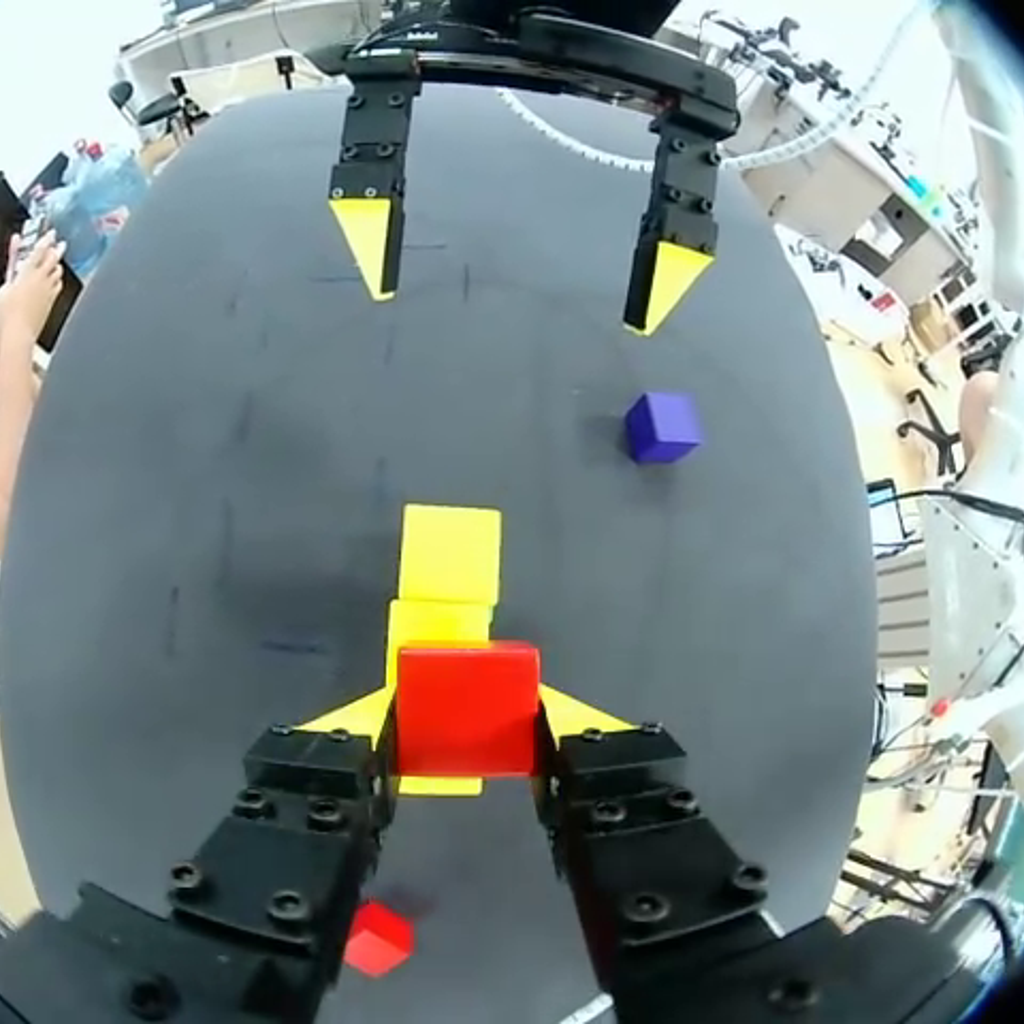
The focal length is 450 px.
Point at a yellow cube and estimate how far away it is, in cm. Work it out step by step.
Pixel: (451, 545)
Edge pixels: (402, 551), (500, 557)
Size in pixels = sqrt((500 - 402)^2 + (557 - 551)^2) = 98 px
Real size ≈ 3.1 cm
Depth = focal length * real size / size in pixels = 450 * 3.1 / 98 = 14.2 cm
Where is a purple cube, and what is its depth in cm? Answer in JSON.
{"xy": [664, 425], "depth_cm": 22.2}
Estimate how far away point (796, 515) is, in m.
0.252
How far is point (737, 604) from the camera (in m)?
0.234
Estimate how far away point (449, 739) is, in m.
0.090
